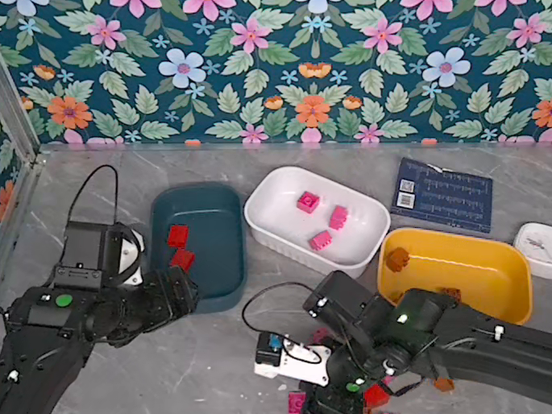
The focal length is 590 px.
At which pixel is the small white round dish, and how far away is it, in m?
(548, 249), 1.024 m
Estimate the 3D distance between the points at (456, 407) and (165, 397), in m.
0.440
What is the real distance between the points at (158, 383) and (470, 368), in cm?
53.4
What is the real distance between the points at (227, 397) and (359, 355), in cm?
31.0
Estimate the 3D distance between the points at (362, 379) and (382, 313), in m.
0.088
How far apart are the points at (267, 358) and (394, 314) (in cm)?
17.3
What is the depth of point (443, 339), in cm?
56.2
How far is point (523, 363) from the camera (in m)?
0.512
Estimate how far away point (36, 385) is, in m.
0.499
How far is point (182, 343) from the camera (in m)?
0.950
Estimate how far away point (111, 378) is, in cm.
91.8
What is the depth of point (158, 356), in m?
0.942
